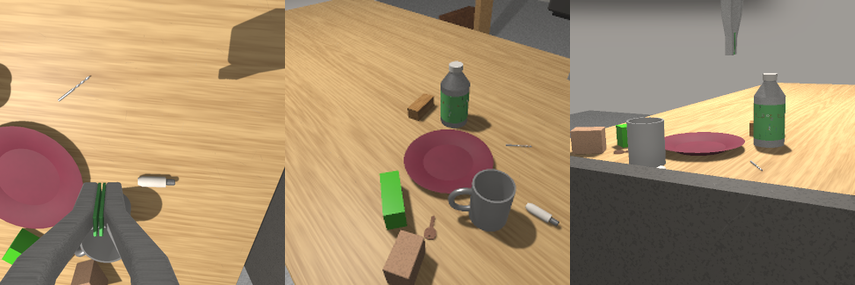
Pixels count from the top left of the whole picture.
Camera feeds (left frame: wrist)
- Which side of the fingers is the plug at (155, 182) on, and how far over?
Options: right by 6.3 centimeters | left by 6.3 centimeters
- right by 6.3 centimeters
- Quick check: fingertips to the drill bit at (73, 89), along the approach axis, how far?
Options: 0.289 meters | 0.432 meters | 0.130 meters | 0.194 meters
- 0.194 meters
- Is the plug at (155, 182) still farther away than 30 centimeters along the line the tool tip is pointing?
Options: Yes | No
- No
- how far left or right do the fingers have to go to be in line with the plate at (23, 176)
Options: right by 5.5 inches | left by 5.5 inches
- left by 5.5 inches
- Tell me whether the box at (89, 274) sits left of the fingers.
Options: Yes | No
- Yes
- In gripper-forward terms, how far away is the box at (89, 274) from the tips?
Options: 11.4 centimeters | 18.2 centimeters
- 18.2 centimeters
